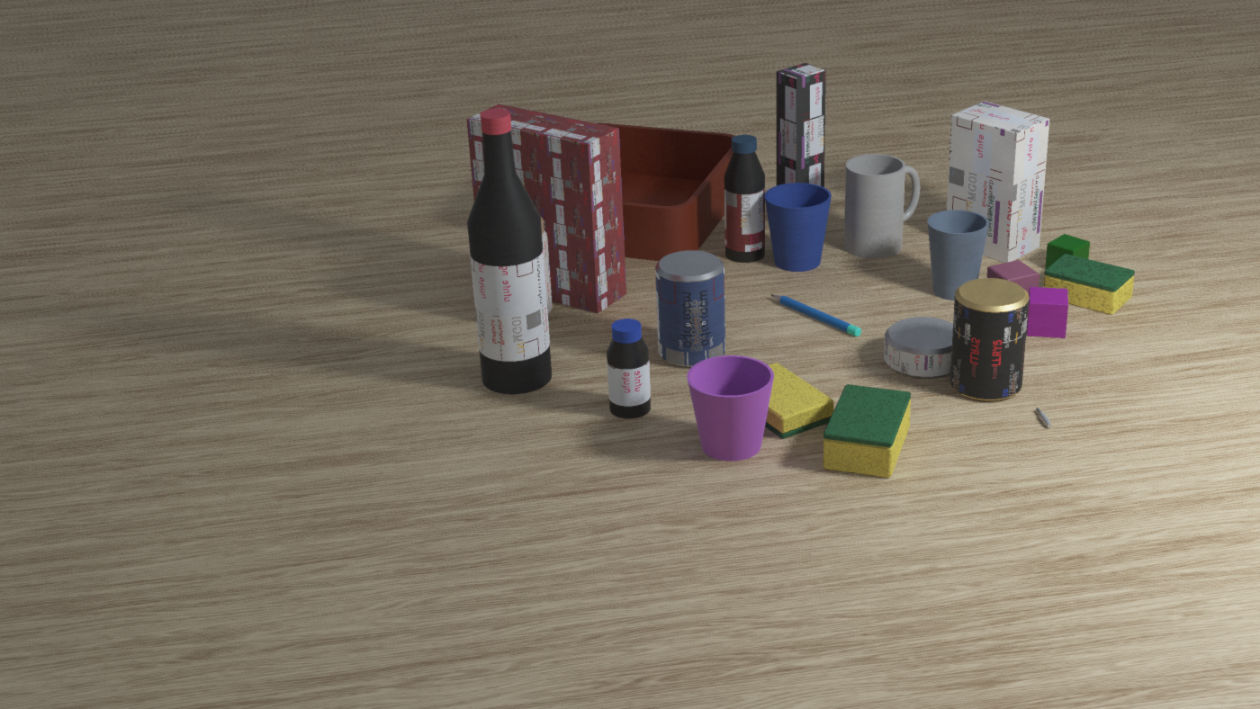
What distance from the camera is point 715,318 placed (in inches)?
70.43

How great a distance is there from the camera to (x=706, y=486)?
160.0cm

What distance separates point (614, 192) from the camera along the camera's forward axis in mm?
1905

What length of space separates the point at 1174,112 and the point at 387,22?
1.384 m

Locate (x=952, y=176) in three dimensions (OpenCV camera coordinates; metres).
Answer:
(0.392, -0.216, 2.026)

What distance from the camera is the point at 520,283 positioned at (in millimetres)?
1718

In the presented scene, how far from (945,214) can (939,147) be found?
448 mm

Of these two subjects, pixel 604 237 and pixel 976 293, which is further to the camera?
pixel 604 237

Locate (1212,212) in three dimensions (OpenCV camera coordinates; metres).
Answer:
(0.741, -0.180, 2.120)

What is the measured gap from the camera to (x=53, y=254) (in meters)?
2.155

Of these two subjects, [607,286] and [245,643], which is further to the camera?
[607,286]

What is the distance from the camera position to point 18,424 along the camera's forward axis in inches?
69.39

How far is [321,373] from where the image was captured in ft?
6.019

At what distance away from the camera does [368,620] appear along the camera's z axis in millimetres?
1433

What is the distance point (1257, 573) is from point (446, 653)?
2.293 ft

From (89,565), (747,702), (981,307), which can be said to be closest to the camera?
(747,702)

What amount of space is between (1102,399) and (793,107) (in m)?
0.557
